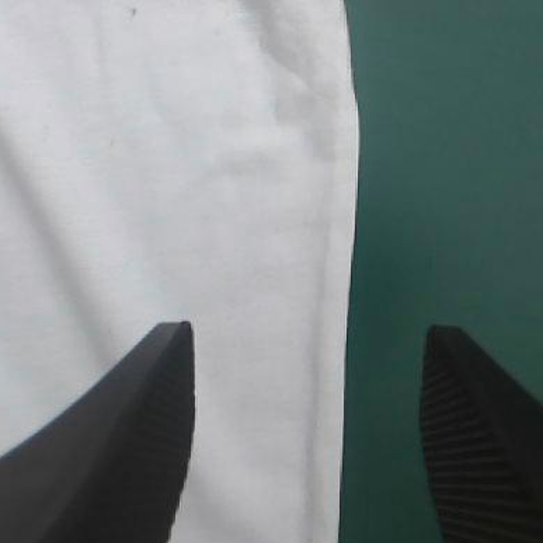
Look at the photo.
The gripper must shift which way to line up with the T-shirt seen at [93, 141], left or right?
Left.
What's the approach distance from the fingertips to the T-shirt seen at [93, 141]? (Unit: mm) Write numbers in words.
One hundred forty-five millimetres.
